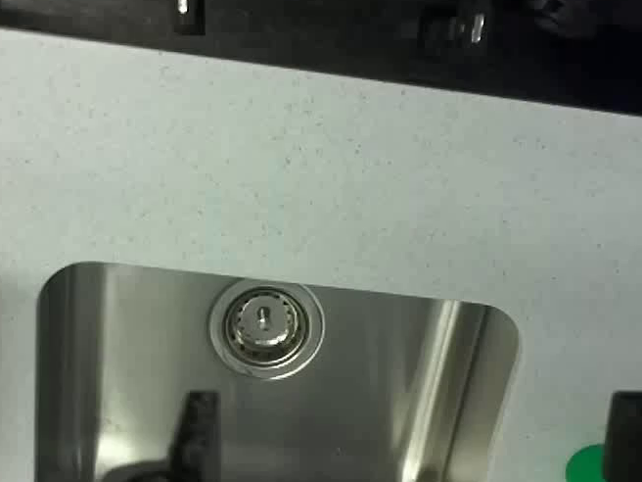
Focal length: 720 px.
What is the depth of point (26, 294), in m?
0.540
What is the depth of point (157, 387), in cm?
75.0
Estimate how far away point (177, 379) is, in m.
0.748
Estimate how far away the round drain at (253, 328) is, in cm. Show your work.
Real size ≈ 11.6 cm
Opposite edges: (210, 325), (322, 335)
Size in pixels = √((322 - 210)² + (335 - 325)²) = 112 px
Depth = focal length · real size / size in pixels = 720 · 11.6 / 112 = 74.6 cm
